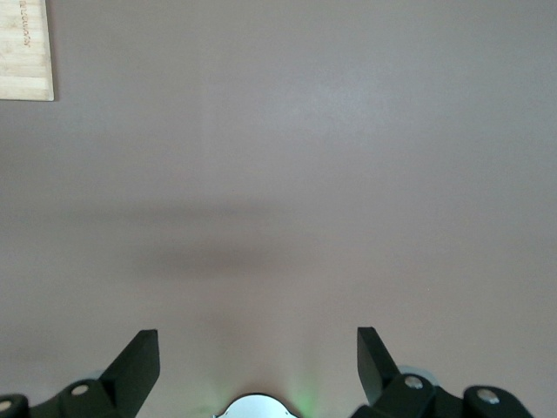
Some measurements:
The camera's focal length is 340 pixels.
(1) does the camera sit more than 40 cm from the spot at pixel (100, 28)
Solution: yes
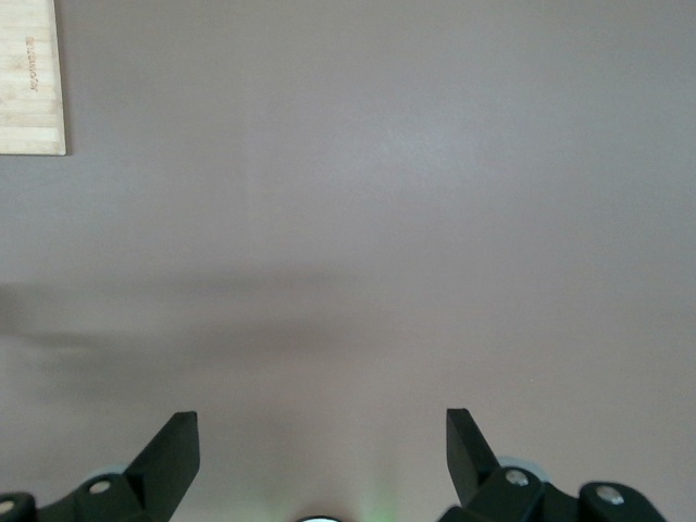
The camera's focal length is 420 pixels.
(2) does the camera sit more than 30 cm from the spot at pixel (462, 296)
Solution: yes
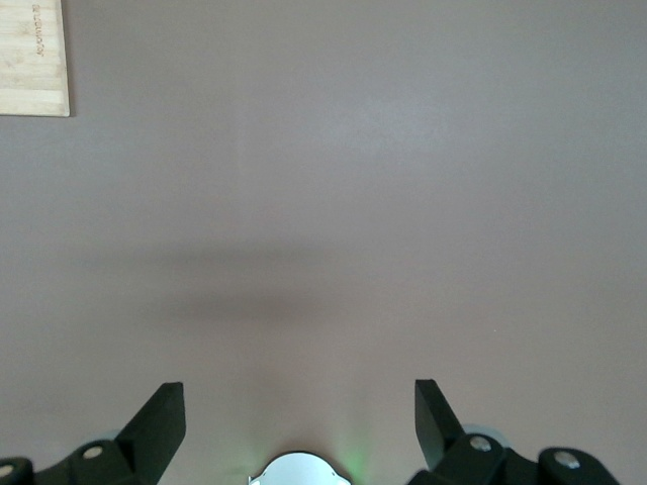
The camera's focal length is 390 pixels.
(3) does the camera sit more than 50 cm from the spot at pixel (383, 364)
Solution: yes
